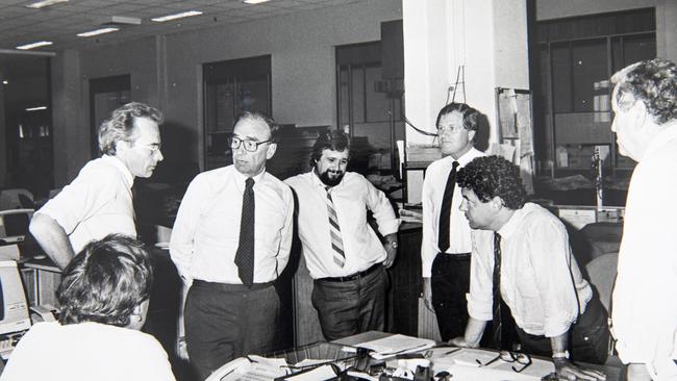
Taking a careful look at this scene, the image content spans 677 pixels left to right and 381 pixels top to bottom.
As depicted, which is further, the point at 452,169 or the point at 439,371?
the point at 452,169

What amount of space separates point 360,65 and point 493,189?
8376 mm

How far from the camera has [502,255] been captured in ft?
8.80

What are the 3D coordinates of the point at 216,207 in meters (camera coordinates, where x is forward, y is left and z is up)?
(3.30, 0.62, -0.09)

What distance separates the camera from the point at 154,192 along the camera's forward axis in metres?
10.8

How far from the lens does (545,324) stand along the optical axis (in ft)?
8.15

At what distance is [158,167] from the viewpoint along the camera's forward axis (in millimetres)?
13086

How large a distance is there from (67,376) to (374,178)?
4.86m

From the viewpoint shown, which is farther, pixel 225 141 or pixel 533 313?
pixel 225 141

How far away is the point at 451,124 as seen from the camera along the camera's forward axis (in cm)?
381

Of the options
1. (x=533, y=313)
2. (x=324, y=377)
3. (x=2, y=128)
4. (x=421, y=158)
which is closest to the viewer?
(x=324, y=377)

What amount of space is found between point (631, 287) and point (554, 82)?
8.50 meters

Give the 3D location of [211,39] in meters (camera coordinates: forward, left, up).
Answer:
(12.41, 2.39, 2.87)

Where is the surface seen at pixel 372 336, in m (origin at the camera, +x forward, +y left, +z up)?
(2.71, -0.14, -0.60)

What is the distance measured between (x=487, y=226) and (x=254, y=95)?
32.6ft

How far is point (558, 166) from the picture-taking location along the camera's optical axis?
939cm

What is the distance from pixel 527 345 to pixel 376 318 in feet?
4.30

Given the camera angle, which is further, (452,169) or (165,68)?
(165,68)

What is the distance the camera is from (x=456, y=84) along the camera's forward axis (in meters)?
5.18

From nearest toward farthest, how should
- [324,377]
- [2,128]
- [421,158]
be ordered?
1. [324,377]
2. [421,158]
3. [2,128]

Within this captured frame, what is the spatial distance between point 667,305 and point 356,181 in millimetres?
2435

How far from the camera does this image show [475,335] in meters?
2.81

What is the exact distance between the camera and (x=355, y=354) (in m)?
2.39
